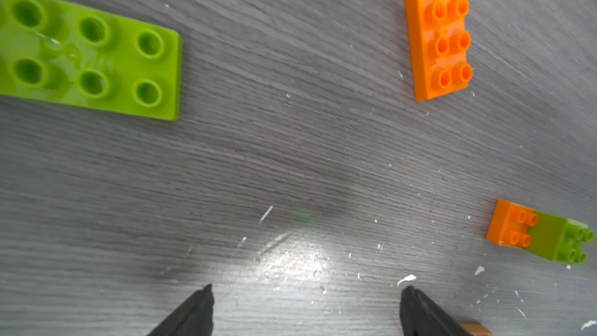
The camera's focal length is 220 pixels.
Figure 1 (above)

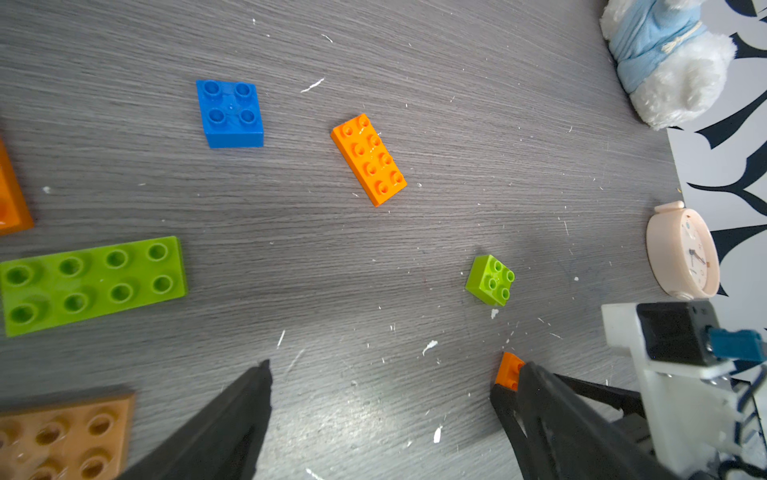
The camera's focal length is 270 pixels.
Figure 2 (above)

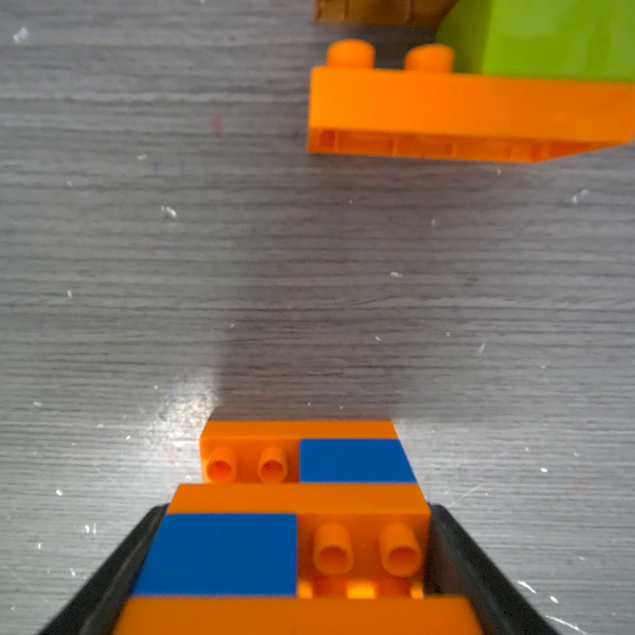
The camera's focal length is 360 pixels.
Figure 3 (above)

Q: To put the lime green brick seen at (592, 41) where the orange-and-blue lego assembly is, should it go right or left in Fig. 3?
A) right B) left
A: B)
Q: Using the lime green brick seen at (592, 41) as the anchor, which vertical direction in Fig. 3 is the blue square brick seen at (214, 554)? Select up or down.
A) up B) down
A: B)
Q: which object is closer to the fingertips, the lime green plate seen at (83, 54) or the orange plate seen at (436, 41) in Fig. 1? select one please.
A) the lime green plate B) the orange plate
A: A)
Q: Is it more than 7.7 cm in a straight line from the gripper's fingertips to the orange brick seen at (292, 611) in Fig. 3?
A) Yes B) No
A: B)
